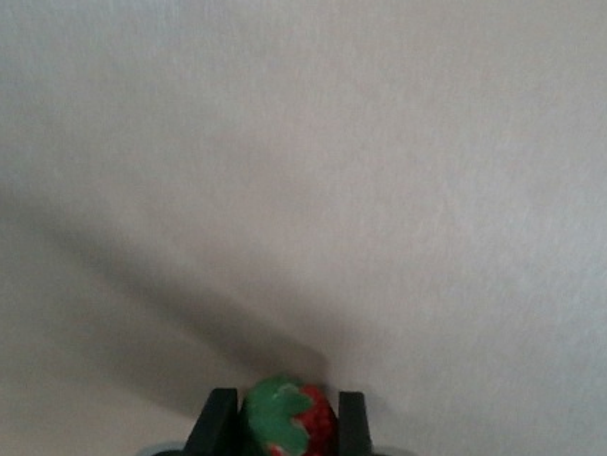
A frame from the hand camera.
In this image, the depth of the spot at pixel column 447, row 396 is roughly 16.5cm.
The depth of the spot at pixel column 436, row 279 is 15.9cm.
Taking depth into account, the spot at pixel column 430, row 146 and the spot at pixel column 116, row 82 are 8.8cm apart.
